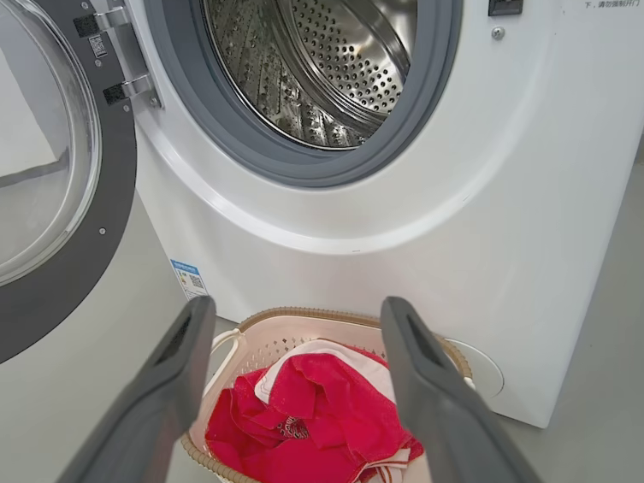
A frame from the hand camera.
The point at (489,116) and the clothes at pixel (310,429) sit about 0.346 m from each other.
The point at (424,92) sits 0.370 m from the camera.
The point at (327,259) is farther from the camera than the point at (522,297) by 0.099 m.
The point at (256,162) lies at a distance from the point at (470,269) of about 0.268 m.
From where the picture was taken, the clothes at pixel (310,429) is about 0.443 m away.
